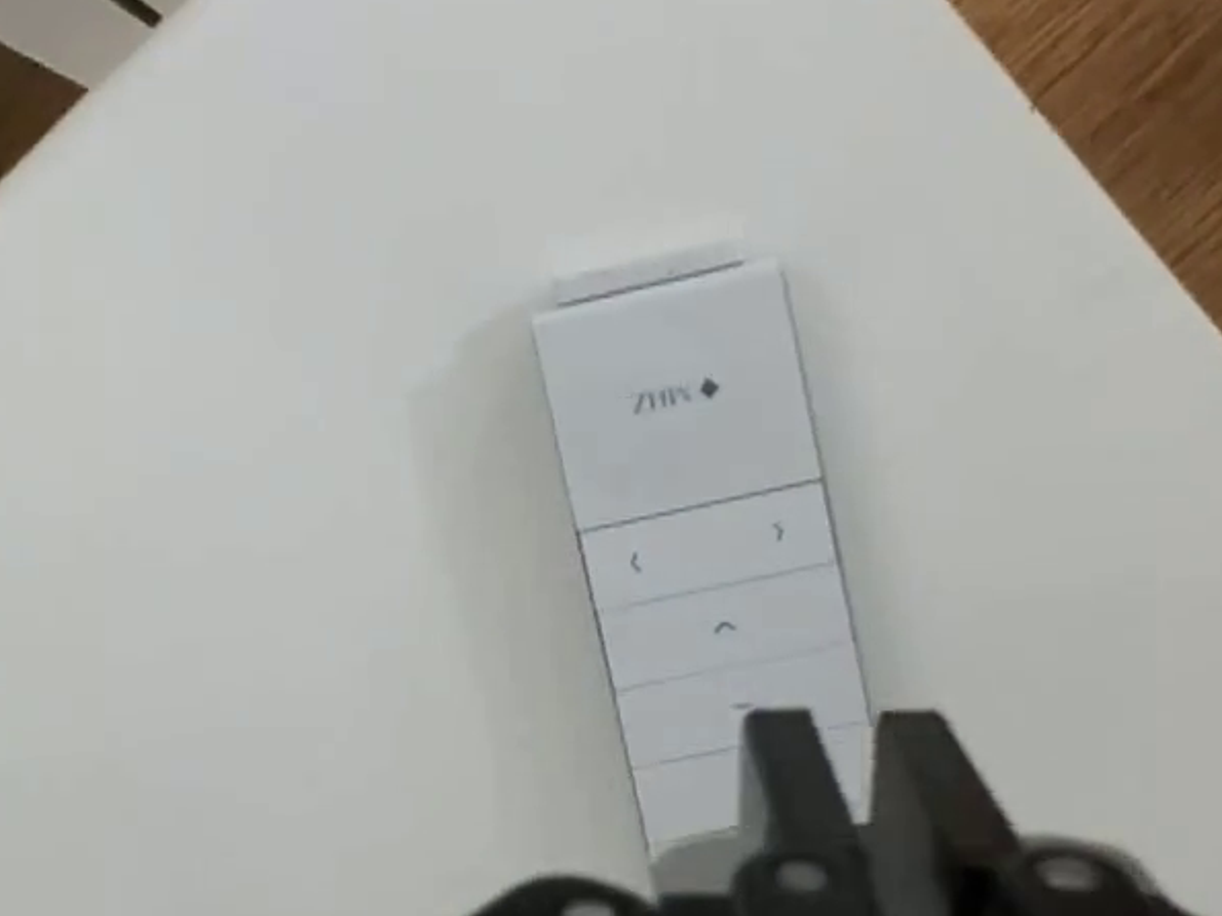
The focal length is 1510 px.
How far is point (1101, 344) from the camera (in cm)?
25.6
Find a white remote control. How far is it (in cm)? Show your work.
Location: (670, 354)
Endpoints: (585, 574), (831, 523)
Size in pixels = sqrt((831 - 585)**2 + (574 - 523)**2) = 251 px
Physical size ~ 4.1 cm
Distance from the camera = focal length * physical size / size in pixels = 1510 * 4.1 / 251 = 24.7 cm
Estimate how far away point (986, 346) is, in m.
0.257
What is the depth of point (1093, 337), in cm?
25.6
